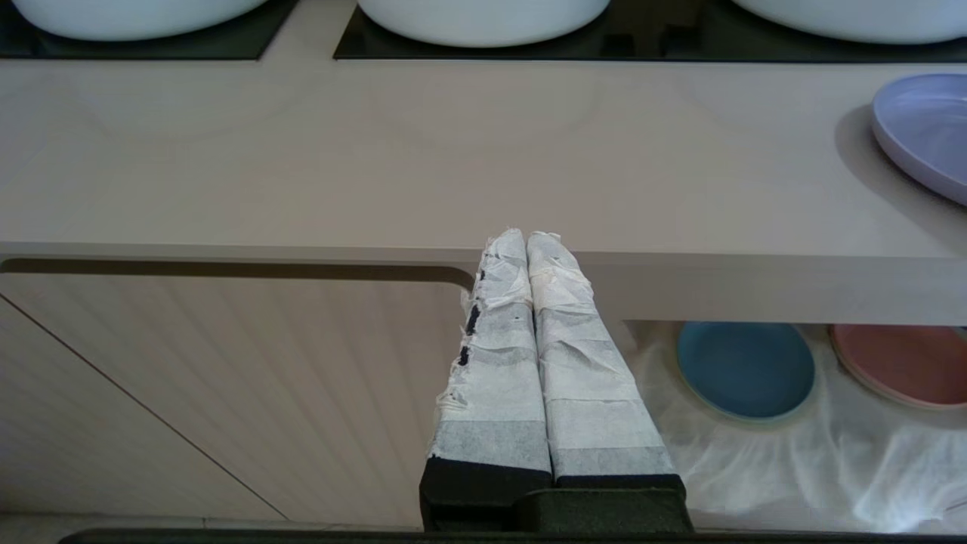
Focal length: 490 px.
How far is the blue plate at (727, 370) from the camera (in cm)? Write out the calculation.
True size ~ 18.4 cm
Opposite edges: (678, 369), (815, 373)
Size in pixels = sqrt((815 - 678)**2 + (373 - 369)**2) = 137 px
Depth = focal length * true size / size in pixels = 490 * 18.4 / 137 = 65.8 cm
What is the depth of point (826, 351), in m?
0.721
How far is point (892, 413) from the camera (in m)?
0.667
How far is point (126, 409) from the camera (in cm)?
56.9
